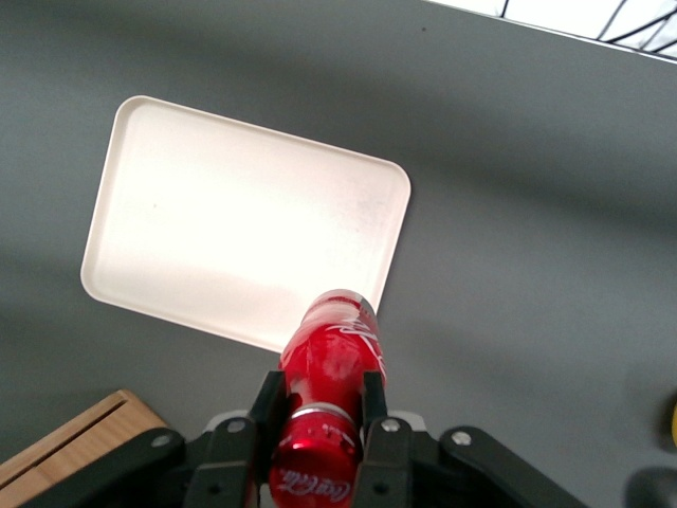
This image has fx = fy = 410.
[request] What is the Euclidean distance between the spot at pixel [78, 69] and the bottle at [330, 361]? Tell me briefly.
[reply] About 55.6 cm.
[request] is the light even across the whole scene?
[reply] no, there are soft shadows on the grey surface and the top right corner is very bright.
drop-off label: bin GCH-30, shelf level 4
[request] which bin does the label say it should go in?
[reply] it should go in bin GCH-30.
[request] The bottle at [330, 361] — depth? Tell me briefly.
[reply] About 16.4 cm.
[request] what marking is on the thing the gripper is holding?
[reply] white cursive coca-cola lettering
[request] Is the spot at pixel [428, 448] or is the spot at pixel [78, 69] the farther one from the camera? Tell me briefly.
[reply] The spot at pixel [78, 69] lies farther out.
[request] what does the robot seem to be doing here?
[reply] moving a red bottle to or from the tray
